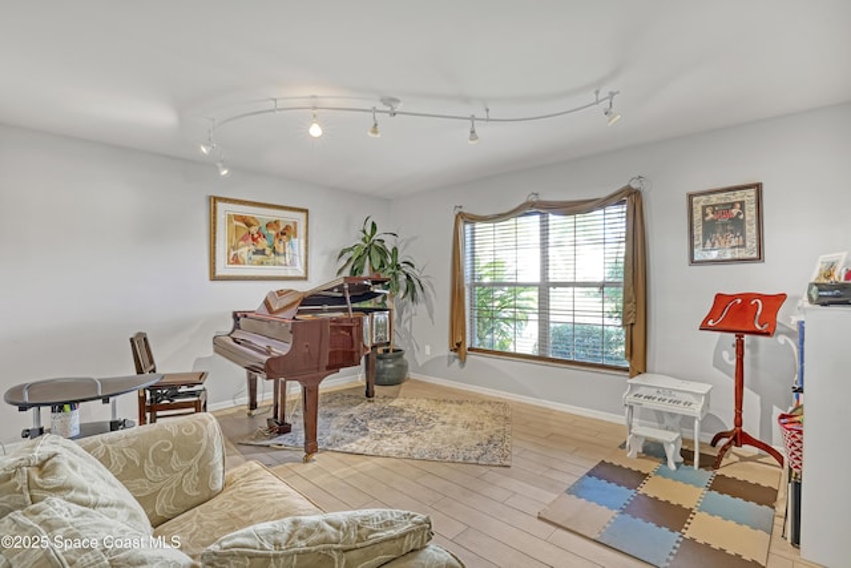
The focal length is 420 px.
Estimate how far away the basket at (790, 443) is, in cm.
212.7
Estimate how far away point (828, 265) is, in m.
2.582
